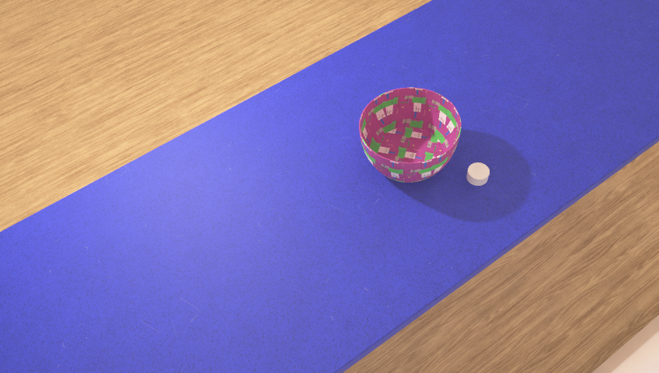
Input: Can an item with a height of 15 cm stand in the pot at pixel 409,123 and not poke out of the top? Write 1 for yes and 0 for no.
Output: 0
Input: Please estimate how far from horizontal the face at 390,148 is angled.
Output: 0 deg
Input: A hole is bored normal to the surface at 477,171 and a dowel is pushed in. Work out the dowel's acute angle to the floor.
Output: 90 deg
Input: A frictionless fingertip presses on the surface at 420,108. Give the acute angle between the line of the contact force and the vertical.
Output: 77 deg
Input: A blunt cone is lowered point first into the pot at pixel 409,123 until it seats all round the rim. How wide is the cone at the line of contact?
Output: 19 cm
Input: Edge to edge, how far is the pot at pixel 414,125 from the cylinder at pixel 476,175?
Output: 4 cm
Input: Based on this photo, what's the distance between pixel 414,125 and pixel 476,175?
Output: 18 cm
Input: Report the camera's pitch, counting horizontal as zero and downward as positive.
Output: 55 deg
